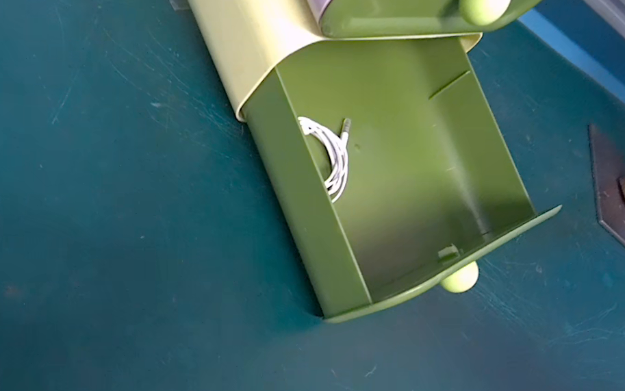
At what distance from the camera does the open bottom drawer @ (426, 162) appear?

37.1 cm

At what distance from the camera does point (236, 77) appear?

25.6 cm

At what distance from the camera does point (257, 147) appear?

26.6 cm

